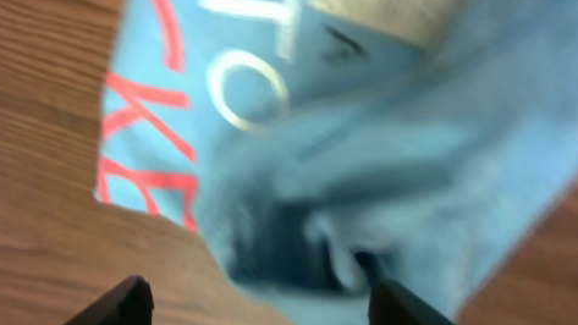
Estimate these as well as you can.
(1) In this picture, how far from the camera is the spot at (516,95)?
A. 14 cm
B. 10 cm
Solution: A. 14 cm
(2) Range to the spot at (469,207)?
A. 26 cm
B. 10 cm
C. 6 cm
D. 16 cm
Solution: D. 16 cm
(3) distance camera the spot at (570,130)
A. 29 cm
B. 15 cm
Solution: B. 15 cm
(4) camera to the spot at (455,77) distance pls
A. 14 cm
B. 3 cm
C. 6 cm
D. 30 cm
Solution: A. 14 cm
